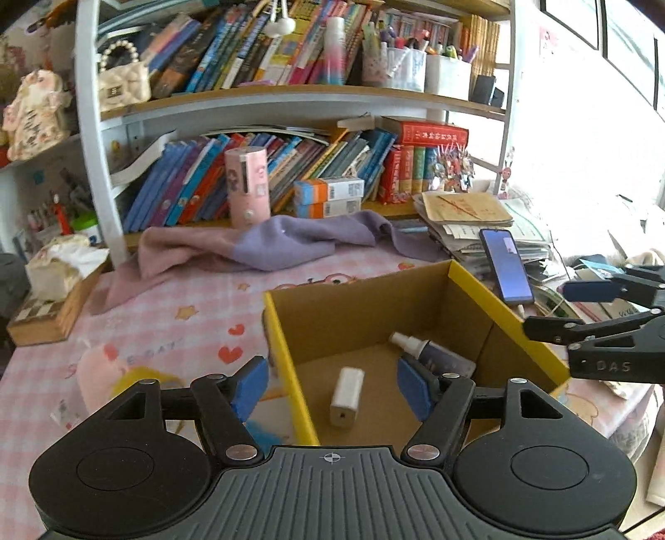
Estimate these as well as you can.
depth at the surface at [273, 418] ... 32.1 centimetres
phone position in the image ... [505, 266]
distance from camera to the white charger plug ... 30.0 centimetres
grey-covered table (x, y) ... no grey-covered table visible
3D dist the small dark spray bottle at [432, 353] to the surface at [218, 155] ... 56.2 centimetres
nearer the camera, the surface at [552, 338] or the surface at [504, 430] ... the surface at [504, 430]
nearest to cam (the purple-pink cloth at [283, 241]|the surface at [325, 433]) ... the surface at [325, 433]
